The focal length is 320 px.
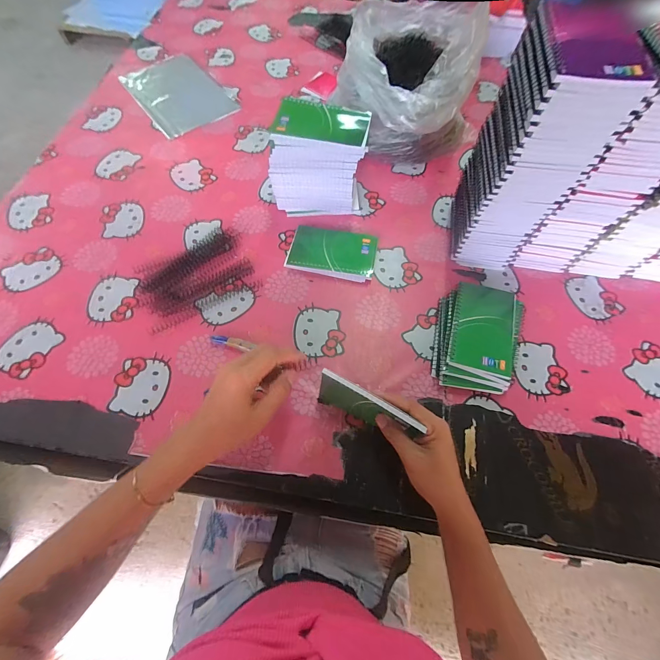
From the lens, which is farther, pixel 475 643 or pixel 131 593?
pixel 131 593

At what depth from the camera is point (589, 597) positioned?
3.583 ft

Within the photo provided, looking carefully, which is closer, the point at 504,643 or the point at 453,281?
the point at 504,643

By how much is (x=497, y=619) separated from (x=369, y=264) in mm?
446

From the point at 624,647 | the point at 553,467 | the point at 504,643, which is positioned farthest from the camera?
the point at 624,647

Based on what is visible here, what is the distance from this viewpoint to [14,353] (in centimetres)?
46.4

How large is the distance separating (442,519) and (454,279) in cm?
34.2

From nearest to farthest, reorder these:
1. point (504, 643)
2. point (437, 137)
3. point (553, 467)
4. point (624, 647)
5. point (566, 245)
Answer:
point (504, 643)
point (553, 467)
point (566, 245)
point (437, 137)
point (624, 647)

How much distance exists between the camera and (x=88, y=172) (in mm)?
616

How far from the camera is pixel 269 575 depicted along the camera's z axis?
1.359 ft

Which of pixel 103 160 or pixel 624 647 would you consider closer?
pixel 103 160

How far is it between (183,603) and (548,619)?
1.26 meters

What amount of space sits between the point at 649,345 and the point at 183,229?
758 millimetres

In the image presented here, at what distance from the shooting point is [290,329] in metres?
0.48

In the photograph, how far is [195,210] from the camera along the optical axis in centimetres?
57.6

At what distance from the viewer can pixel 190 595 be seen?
0.47 m

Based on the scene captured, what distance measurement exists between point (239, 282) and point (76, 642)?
125.0 cm

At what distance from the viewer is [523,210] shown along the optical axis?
1.344 ft

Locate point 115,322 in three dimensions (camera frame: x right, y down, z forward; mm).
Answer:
(-318, -11, 485)

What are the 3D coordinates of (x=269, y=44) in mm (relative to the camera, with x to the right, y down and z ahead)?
(-154, -738, 816)

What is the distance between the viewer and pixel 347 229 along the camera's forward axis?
558 mm

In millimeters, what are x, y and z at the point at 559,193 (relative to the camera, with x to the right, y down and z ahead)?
(278, -165, 376)

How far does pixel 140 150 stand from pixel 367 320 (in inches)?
22.89
